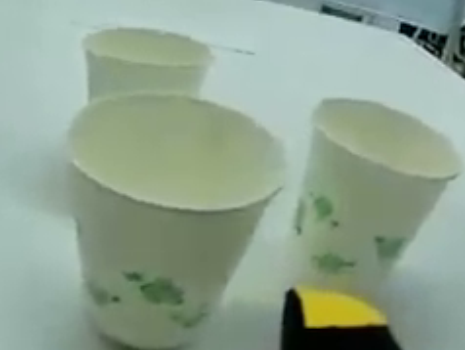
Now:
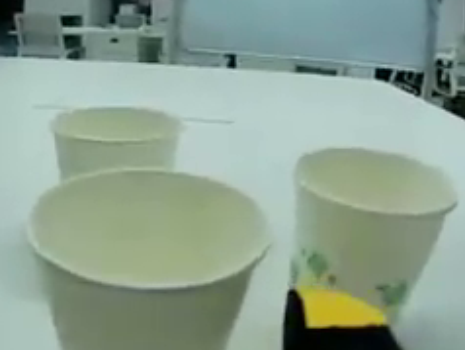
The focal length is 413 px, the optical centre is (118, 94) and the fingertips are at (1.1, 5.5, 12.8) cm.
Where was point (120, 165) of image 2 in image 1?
[149, 88]
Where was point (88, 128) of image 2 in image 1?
[119, 48]
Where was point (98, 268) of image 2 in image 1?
[123, 183]
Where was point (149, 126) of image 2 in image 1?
[178, 52]
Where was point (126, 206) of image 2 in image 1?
[153, 128]
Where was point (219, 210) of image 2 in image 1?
[241, 143]
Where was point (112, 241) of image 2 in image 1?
[137, 159]
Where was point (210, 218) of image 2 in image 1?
[231, 149]
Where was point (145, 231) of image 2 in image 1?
[169, 154]
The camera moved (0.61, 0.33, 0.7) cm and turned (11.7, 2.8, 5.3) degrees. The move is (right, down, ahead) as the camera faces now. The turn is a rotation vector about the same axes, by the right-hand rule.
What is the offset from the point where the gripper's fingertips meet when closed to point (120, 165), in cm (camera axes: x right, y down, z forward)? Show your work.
Same point in image 1: (149, 88)
Lens distortion: small
With the camera's turn undone = (149, 88) rotated by (-11.7, -2.8, -5.3) degrees = (132, 171)
Shift in x = 132 - 120 = 12 px
Pixels from centre = 132 - 118 = 14 px
Depth = (focal length * move right - pixels from centre * move ahead) / shift = (413 * 0.61 - 14 * 0.7) / 12 = (251.93 - 9.8) / 12 = 242.13 / 12 = 20.2 cm
Right of the camera = (x - centre x) * depth / focal length = (120 - 118) * 20.2 / 413 = 0.1 cm
Down from the camera = (y - centre y) * depth / focal length = (165 - 94) * 20.2 / 413 = 3.5 cm
Offset = (right, down, depth) - fingertips = (0.1, 3.5, 20.2) - (1.1, 5.5, 12.8) = (-1.0, -2.0, 7.4) cm
Between the fingers? no
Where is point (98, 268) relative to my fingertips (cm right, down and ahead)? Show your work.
Same point in image 1: (123, 183)
Lens distortion: too large to triangulate
Estimated depth ≈ 14.0 cm
Right of the camera ≈ -0.7 cm
Down from the camera ≈ 6.3 cm
Offset = (right, down, depth) - fingertips = (-0.7, 6.3, 14.0) - (1.1, 5.5, 12.8) = (-1.8, 0.8, 1.2) cm
Between the fingers? maybe
